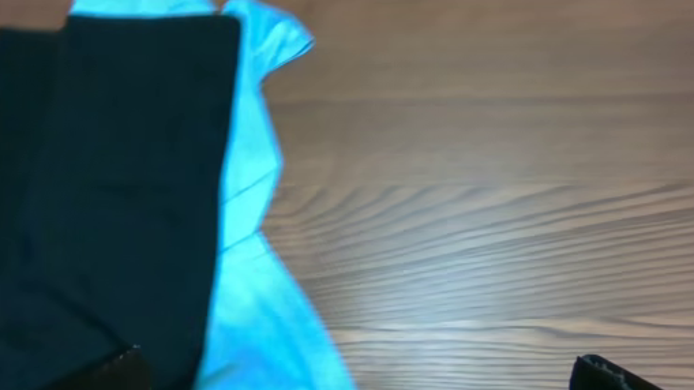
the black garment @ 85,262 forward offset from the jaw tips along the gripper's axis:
22.8 cm
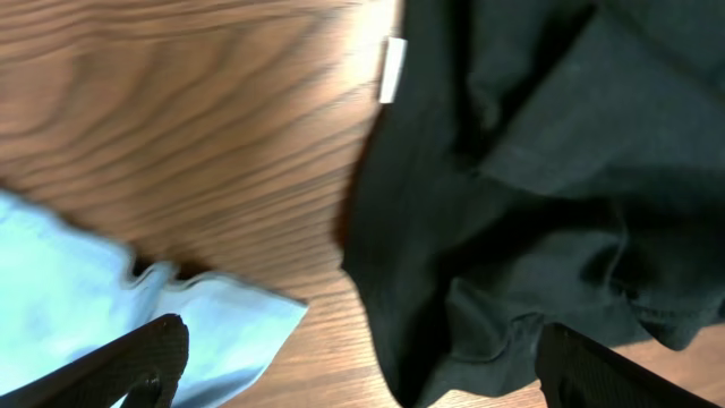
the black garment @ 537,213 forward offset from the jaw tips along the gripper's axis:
9.3 cm
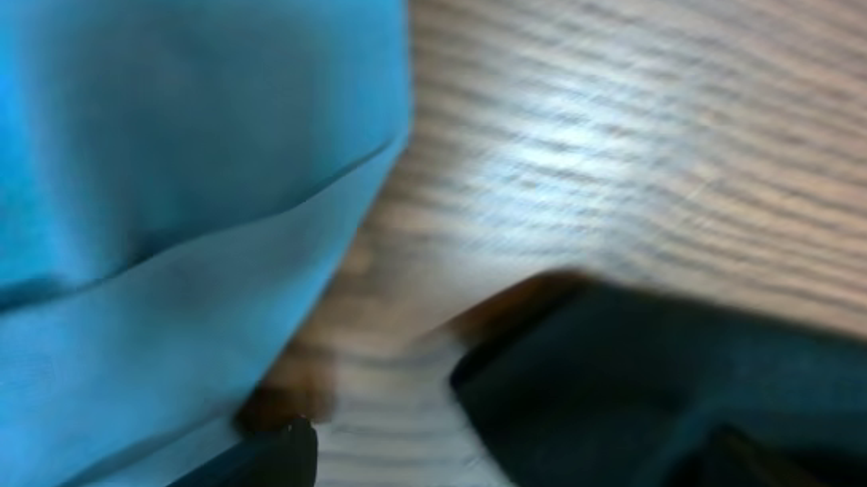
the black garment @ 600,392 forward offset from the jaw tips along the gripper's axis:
1.9 cm
